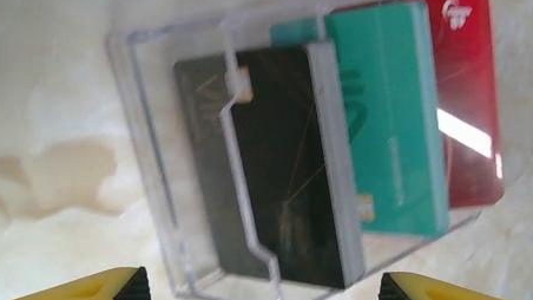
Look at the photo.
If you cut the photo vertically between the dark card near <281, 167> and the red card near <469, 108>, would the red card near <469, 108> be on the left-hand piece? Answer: no
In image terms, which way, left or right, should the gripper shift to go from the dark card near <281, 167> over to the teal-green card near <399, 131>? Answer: right
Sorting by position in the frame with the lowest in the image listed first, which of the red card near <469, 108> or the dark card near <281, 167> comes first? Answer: the dark card
